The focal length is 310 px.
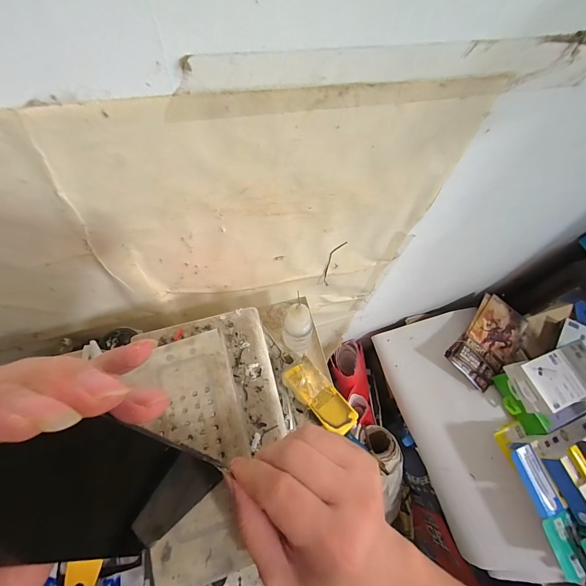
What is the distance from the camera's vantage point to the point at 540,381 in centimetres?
64.8

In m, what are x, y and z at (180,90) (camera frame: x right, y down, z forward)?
(-0.080, -0.145, 0.221)

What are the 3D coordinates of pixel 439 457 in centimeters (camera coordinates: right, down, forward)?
(37.0, 41.4, 78.1)

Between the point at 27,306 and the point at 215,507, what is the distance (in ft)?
1.16

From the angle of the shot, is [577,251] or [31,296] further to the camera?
[577,251]

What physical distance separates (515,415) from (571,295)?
440 mm

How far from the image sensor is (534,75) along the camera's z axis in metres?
0.28

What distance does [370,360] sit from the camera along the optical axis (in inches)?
39.98

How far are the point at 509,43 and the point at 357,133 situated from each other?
13.3cm

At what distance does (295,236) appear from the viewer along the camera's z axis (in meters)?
0.40

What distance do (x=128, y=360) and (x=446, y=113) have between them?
1.101ft

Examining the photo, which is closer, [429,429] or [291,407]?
[291,407]

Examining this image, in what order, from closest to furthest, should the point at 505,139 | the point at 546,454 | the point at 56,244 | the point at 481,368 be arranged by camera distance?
the point at 56,244 < the point at 505,139 < the point at 546,454 < the point at 481,368

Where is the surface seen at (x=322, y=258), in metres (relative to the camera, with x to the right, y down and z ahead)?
(0.044, -0.052, 0.461)

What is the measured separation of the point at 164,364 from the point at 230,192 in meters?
0.17

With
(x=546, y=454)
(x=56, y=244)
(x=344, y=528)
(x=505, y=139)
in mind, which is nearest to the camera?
(x=344, y=528)

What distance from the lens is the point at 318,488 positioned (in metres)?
0.17

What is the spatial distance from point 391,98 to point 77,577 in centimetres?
51.0

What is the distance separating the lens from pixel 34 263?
32.7cm

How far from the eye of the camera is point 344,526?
0.16 meters

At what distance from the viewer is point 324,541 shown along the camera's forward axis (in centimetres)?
15.5

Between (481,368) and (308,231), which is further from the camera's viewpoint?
(481,368)

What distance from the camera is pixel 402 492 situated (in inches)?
41.45
